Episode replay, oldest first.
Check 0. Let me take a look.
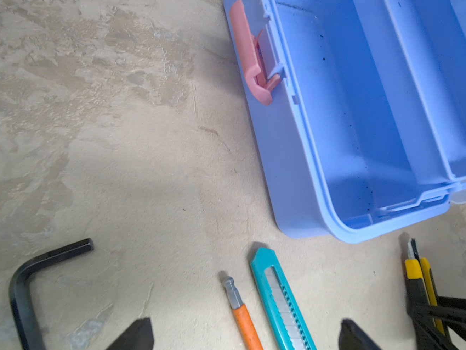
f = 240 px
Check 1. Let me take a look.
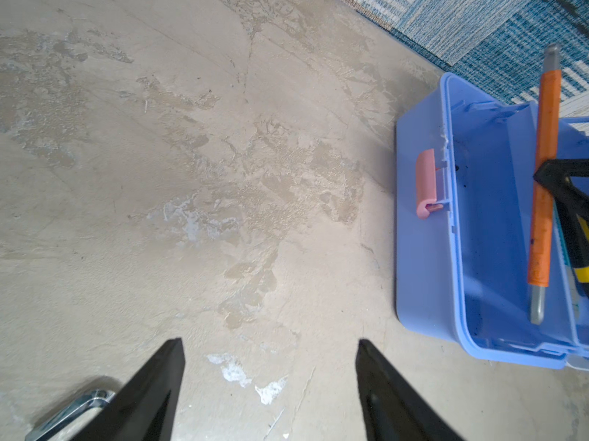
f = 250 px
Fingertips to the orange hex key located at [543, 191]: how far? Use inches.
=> approx. 10.0in
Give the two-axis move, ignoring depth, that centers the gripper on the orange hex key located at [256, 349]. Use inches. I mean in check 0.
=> 0.4in to the right, 3.3in down
